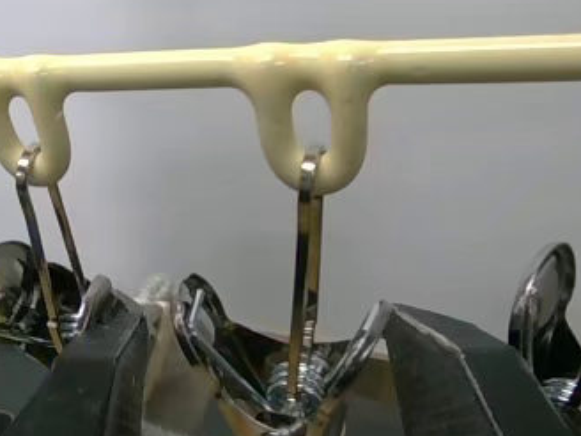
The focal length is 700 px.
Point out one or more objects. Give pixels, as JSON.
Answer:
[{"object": "metal clip", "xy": [291, 428]}]

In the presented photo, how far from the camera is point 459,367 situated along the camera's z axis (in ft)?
0.260

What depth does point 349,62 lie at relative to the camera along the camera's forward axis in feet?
0.400

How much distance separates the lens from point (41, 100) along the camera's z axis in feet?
0.462

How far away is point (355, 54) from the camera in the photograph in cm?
12.2

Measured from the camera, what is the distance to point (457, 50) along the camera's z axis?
0.390 ft
